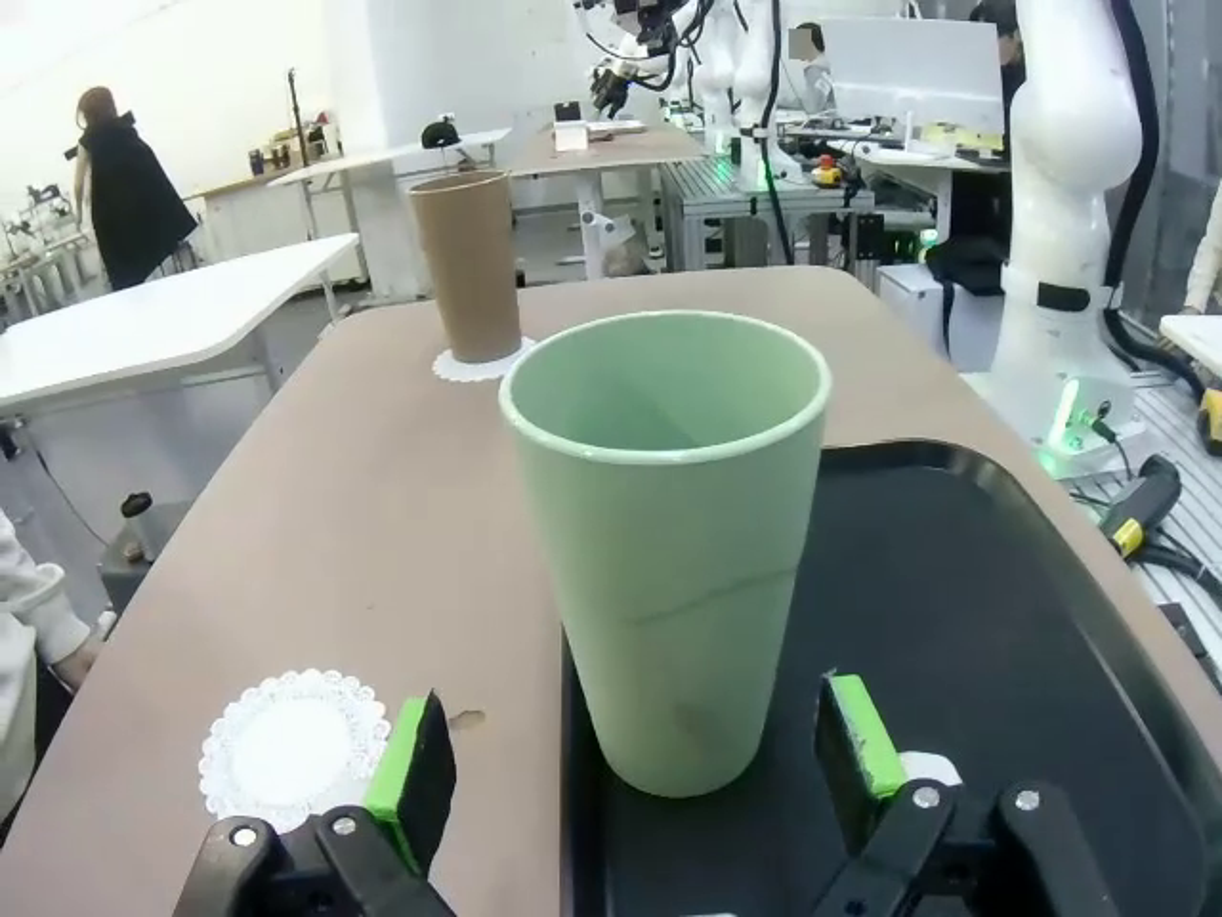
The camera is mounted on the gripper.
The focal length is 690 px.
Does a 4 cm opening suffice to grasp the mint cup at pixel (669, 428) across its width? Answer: no
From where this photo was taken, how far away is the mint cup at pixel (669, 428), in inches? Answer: Around 8.9 in.
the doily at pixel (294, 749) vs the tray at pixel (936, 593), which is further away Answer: The tray, by depth.
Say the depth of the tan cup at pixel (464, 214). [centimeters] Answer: Depth: 51.1 cm.
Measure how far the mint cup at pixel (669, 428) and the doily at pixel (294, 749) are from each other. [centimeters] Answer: The distance is about 21.5 cm.
